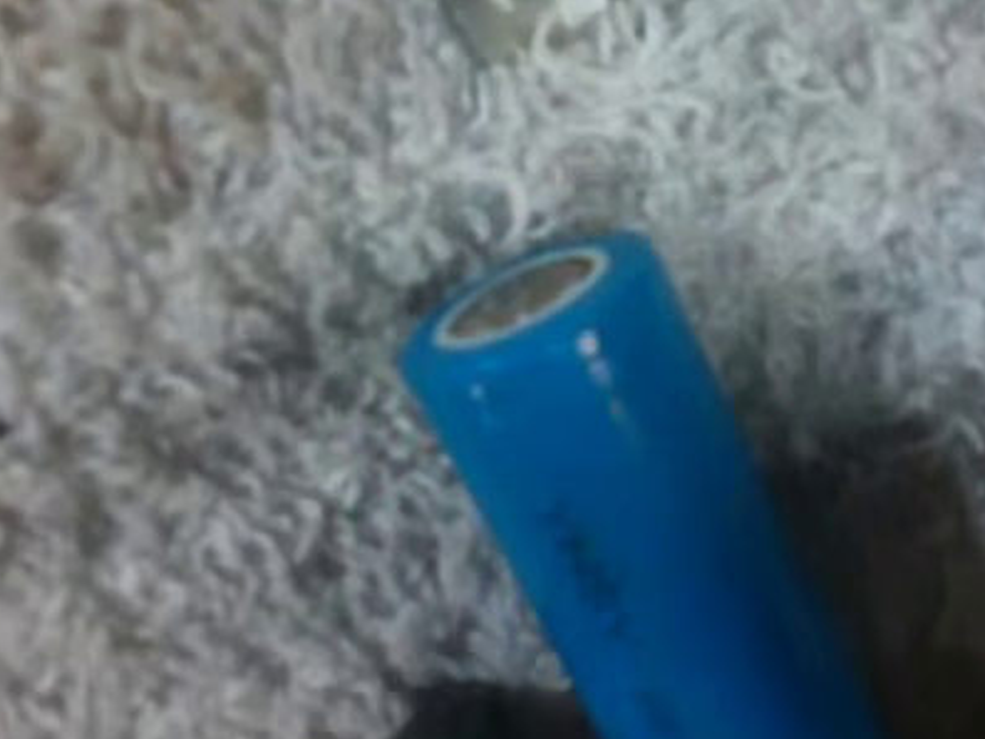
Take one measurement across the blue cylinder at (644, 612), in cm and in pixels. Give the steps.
True size ≈ 1.5 cm
Opposite edges: (558, 656), (789, 541)
Size in the image = sqrt((789 - 558)^2 + (656 - 541)^2) = 258 px
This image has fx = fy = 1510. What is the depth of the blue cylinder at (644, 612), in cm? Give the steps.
Distance = focal length * true size / size in the image = 1510 * 1.5 / 258 = 8.8 cm
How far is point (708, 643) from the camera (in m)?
0.09
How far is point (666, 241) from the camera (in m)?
0.10
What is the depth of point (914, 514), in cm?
10.8
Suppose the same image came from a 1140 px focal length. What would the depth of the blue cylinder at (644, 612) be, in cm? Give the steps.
Distance = focal length * true size / size in the image = 1140 * 1.5 / 258 = 6.6 cm
